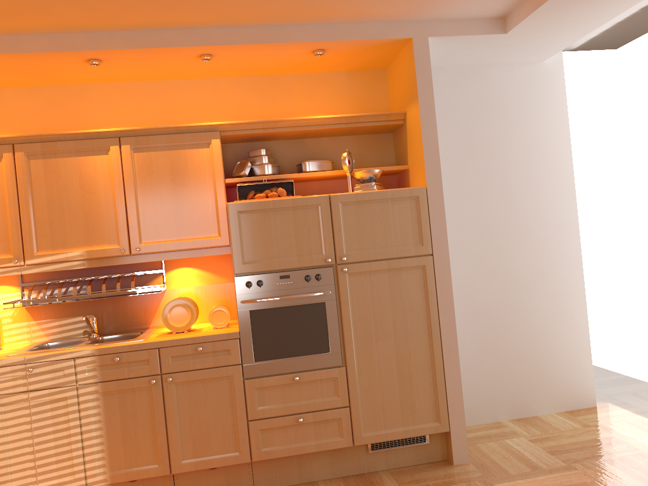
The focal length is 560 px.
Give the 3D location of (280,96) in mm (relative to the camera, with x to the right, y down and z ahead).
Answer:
(-299, -1011, 3871)

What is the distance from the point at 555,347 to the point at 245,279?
2.42 meters

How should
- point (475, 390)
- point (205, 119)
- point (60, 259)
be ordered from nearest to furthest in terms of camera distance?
point (60, 259) → point (205, 119) → point (475, 390)

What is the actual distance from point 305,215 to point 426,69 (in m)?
1.16

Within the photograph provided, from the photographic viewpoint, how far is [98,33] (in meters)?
3.12

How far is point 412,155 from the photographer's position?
3.60m

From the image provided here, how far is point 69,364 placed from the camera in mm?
3066

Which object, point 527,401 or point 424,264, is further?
point 527,401

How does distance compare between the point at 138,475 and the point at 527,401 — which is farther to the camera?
the point at 527,401

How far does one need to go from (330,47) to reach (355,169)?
767 millimetres

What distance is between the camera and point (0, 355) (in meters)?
3.18

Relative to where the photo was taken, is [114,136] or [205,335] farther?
[114,136]

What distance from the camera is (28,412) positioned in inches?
120

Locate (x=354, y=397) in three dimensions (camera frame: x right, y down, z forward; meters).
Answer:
(0.18, 0.91, 3.31)

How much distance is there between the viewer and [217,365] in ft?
10.5

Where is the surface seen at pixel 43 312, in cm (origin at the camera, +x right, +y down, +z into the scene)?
(-180, 45, 361)

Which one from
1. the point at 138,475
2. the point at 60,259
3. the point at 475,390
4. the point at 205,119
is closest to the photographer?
the point at 138,475

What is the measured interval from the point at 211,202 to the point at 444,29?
5.84ft

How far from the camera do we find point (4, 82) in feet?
11.5

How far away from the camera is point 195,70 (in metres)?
3.61

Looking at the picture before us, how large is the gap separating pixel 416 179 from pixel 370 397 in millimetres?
1379

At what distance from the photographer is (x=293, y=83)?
3.88m

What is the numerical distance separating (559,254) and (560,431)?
1259 millimetres
